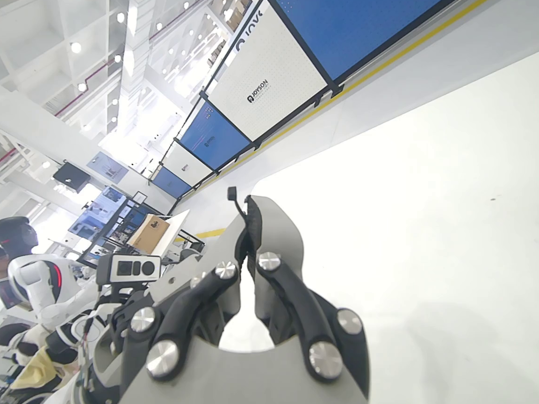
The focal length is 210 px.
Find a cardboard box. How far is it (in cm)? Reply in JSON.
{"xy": [146, 238], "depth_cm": 170.8}
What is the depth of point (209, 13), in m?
4.639
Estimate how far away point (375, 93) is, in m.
1.765
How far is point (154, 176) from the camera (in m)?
4.701
